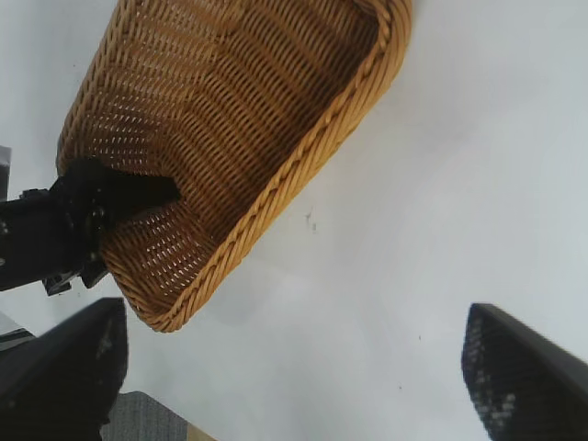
Which is the closer of the two, the spot at (405, 77) or the spot at (72, 354)? The spot at (72, 354)
In the actual world, the spot at (540, 311) is how far from the spot at (433, 353)? About 0.073 metres
Check whether the distance from the camera to the spot at (22, 121) exceeds 0.3 metres. Yep
Checking: how far is the spot at (451, 205) from my camera right now? About 0.297 metres
Please tell me the depth of the spot at (433, 353) as seen from the camera. About 0.312 metres
What's the depth of the spot at (540, 311) in this frame? About 0.275 metres
